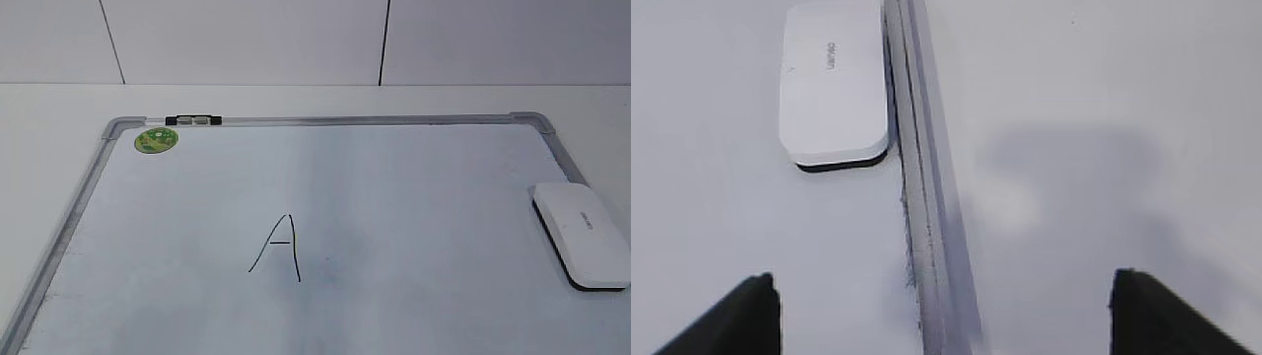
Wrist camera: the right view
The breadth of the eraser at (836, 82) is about 6.1 centimeters.
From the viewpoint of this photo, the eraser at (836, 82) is 37.5 centimeters away.
